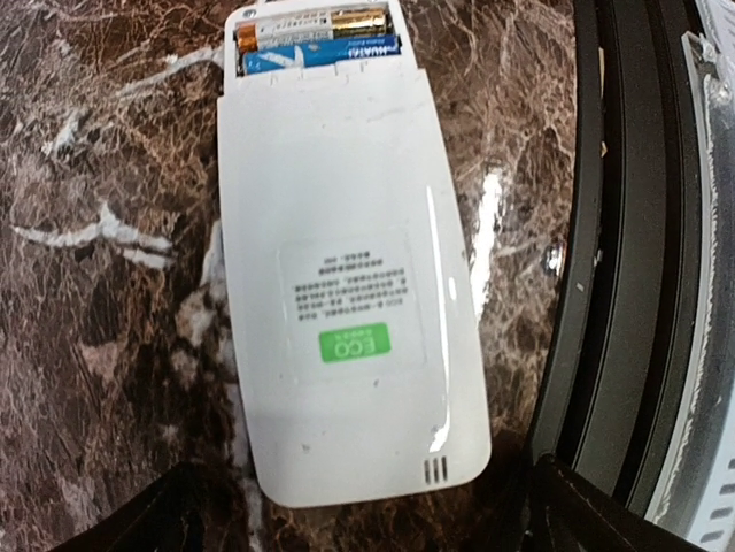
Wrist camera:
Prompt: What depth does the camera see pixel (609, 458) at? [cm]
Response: around 9.7 cm

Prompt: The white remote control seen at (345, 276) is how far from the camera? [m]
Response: around 0.084 m

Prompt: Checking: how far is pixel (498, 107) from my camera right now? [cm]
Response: around 10.7 cm

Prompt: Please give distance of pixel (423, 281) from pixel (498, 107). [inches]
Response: around 2.5 in

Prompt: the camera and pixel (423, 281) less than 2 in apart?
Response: no

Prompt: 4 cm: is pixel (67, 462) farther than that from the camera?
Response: yes

